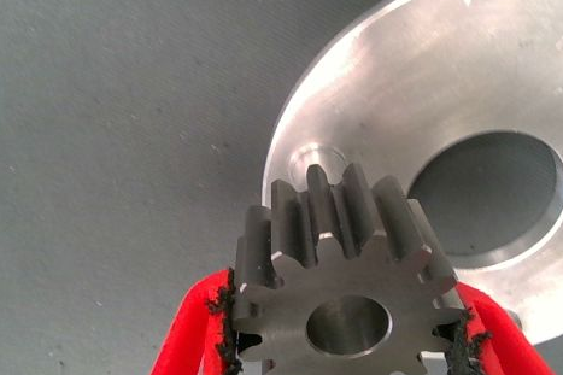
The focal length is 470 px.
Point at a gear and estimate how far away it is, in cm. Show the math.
Location: (346, 281)
Edges: (236, 303), (446, 259)
Apparent span = √((446 − 236)² + (303 − 259)²) = 215 px
Physical span ≈ 3.8 cm
Depth = focal length × physical span ÷ apparent span = 470 × 3.8 ÷ 215 = 8.3 cm
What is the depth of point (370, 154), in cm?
13.6
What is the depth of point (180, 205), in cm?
15.0
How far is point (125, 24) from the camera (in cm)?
12.4
